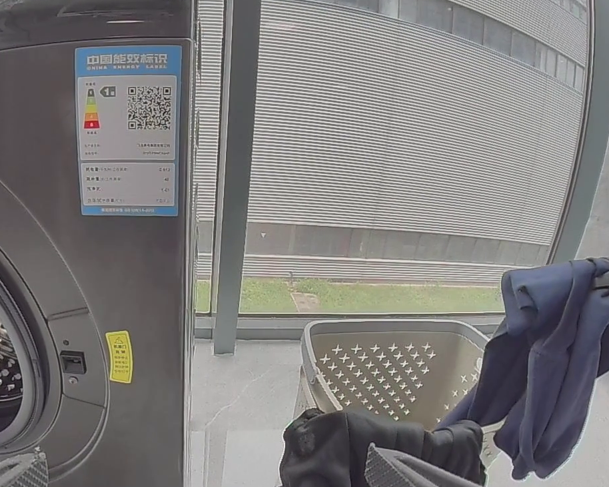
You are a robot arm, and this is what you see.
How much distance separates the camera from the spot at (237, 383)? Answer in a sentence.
The range from the camera to the spot at (237, 383) is 89.9 cm.

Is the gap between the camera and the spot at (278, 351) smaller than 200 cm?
yep

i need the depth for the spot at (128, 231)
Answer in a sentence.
The spot at (128, 231) lies at roughly 21.2 cm from the camera.

